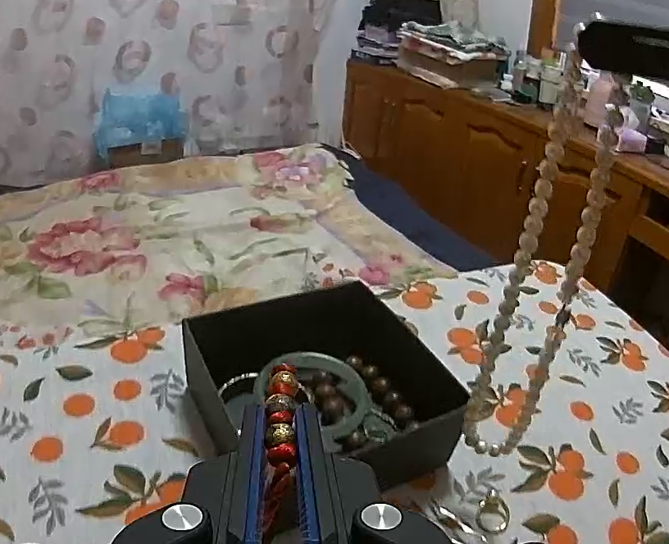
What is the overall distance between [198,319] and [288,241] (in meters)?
0.82

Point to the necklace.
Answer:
[520, 269]

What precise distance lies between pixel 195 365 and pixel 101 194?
1111 mm

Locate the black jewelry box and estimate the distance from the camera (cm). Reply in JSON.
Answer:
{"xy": [437, 384], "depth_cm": 29.2}

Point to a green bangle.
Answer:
[352,384]

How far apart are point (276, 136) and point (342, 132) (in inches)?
15.13

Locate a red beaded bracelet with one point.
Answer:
(283, 441)

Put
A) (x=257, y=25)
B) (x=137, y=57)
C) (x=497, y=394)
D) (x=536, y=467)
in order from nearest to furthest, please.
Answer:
1. (x=536, y=467)
2. (x=497, y=394)
3. (x=137, y=57)
4. (x=257, y=25)

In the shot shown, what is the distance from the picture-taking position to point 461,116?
1751 mm

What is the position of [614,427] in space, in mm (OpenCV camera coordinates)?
(219, 116, 333)

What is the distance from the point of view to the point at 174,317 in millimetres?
825

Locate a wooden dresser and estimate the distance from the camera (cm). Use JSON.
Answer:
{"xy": [487, 147], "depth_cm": 166.8}

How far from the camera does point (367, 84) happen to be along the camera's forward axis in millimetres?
2209

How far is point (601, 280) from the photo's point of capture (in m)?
1.35

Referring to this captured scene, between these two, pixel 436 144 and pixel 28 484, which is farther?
pixel 436 144

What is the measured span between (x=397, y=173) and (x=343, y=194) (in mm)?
819

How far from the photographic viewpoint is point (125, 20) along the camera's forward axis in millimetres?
1714

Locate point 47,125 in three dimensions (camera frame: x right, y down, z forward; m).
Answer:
(-1.139, -0.606, 1.735)

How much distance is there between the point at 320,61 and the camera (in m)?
2.23

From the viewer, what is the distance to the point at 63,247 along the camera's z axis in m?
1.01

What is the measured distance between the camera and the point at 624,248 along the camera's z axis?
1274 mm

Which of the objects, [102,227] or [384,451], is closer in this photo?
[384,451]

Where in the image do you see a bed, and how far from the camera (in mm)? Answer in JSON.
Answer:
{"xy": [118, 243], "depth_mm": 1040}
